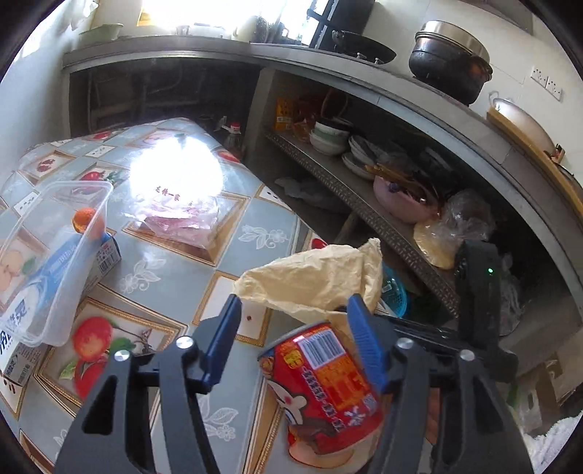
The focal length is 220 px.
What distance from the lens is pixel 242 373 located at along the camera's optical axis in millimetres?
159

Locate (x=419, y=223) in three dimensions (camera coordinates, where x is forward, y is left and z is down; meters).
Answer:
(0.646, -0.418, -0.073)

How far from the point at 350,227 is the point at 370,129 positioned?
638mm

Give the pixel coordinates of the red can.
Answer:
(328, 387)

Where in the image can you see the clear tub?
(55, 255)

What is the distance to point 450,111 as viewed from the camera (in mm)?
339

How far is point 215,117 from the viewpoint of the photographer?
1190 millimetres

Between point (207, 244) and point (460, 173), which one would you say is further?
point (460, 173)

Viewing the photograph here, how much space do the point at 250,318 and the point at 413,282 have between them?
79.7 cm

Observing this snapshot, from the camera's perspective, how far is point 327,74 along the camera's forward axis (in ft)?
1.864

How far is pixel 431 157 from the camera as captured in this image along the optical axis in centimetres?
72.0

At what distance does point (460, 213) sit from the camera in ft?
1.531

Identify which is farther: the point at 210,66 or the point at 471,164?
the point at 210,66

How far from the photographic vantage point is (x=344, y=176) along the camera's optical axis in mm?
786

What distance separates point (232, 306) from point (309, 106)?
1.161 meters

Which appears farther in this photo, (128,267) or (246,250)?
(246,250)

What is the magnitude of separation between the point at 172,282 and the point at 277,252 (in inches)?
4.87

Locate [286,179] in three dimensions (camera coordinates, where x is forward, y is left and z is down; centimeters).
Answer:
(128.3, 2.6, -39.1)

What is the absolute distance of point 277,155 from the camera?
1159 millimetres
